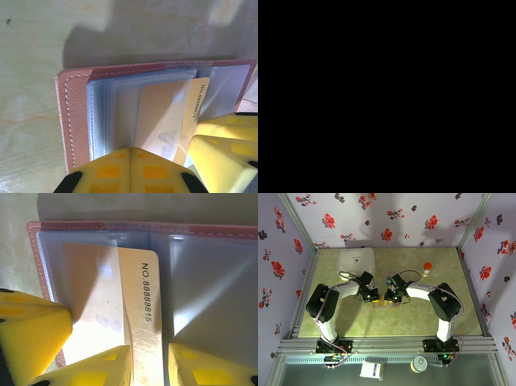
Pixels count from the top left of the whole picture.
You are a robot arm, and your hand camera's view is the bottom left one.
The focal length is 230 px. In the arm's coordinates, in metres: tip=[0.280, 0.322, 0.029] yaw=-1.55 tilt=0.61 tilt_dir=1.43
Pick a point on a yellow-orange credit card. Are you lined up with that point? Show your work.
Yellow-orange credit card: pixel (142, 301)
Going straight down, the gripper lands at: (153, 351)
Offset right in the image ≈ -0.005 m
Offset up in the image ≈ 0.022 m
Image right, in the arm's axes = (cos(yaw), sin(yaw)) = (cos(-1.55), sin(-1.55)) = (0.021, -1.000)
Image up, in the arm's axes = (-sin(yaw), cos(yaw)) = (1.000, 0.021)
Move = offset right * image right + offset up * image up = -0.005 * (0.021, -1.000) + 0.022 * (1.000, 0.021) = (0.022, 0.005) m
New position = tip + move = (0.280, 0.322) + (0.022, 0.005) = (0.302, 0.327) m
Length of the move = sqrt(0.022^2 + 0.005^2) = 0.023 m
Lined up (within 0.02 m)? 0.023 >= 0.02, so no
